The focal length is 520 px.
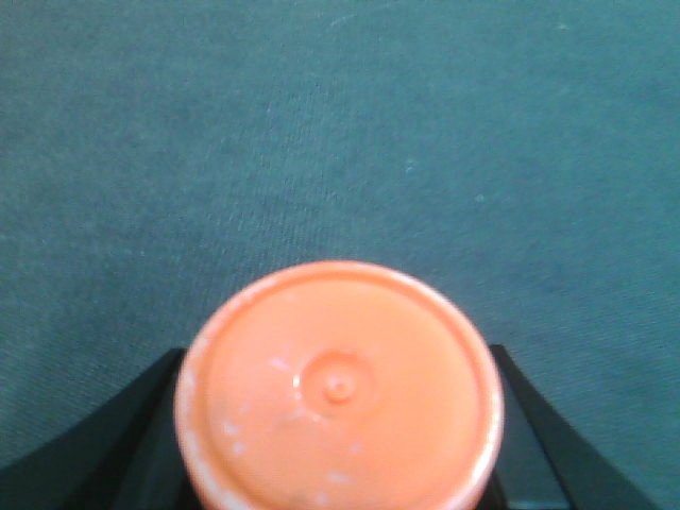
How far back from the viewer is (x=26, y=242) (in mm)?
213

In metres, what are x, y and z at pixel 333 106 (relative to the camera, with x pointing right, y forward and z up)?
(0.003, 0.271, 0.065)

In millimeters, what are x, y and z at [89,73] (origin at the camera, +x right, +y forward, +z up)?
(-123, 275, 83)

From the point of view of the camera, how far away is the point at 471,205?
9.32 inches

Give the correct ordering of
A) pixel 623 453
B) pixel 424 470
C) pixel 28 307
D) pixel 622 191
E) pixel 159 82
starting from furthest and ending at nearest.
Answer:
pixel 159 82 > pixel 622 191 > pixel 28 307 > pixel 623 453 > pixel 424 470

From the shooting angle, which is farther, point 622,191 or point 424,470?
point 622,191

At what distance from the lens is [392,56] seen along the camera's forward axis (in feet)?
0.989

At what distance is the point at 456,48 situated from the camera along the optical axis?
31.2 centimetres

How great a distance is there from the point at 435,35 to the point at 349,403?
0.941 ft

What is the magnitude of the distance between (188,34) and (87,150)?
10.0cm

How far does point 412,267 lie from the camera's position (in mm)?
215

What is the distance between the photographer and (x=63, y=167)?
23.6cm

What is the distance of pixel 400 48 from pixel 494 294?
16.6cm

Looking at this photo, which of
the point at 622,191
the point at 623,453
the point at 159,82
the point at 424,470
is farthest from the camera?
the point at 159,82

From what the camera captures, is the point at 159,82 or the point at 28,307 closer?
the point at 28,307

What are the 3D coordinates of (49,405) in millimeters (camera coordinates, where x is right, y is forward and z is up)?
(-93, 177, -57)

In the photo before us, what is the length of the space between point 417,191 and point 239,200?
80 millimetres

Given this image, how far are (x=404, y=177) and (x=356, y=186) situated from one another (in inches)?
0.93

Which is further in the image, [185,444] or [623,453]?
[623,453]

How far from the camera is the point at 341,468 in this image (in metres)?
0.073

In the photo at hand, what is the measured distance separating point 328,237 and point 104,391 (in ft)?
0.332

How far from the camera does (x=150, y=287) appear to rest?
0.205 meters

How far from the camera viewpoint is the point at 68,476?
6.8 cm
